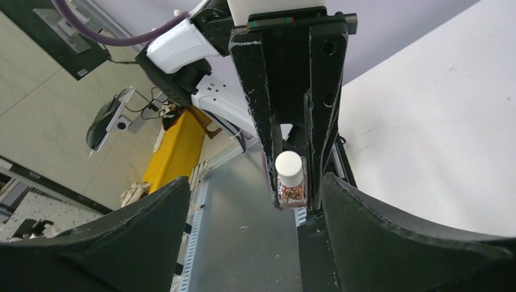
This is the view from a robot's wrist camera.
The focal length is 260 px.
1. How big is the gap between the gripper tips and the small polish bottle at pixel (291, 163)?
Looks like 2.2cm.
